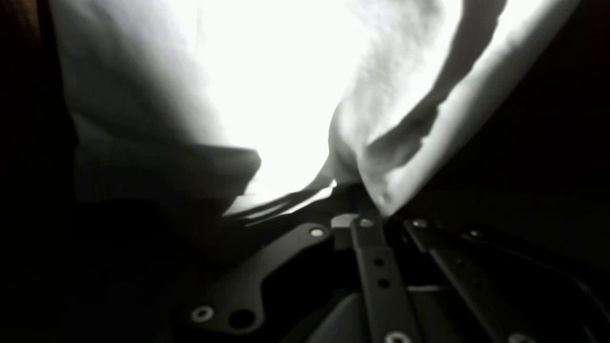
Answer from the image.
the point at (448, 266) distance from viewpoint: 0.095 m
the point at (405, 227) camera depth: 0.127 m
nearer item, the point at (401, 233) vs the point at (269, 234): The point at (401, 233)
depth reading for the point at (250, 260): 0.105 m
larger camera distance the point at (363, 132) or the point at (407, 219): The point at (363, 132)
